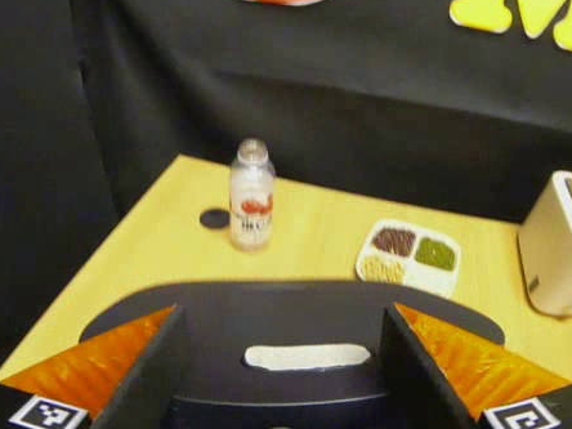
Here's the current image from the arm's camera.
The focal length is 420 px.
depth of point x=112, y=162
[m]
0.894 m
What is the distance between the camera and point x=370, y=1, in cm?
57.9 cm
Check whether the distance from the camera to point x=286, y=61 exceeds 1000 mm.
no
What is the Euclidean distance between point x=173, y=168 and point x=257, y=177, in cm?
29.2 cm
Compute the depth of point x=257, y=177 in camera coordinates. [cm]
50.3 cm
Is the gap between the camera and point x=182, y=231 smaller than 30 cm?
no
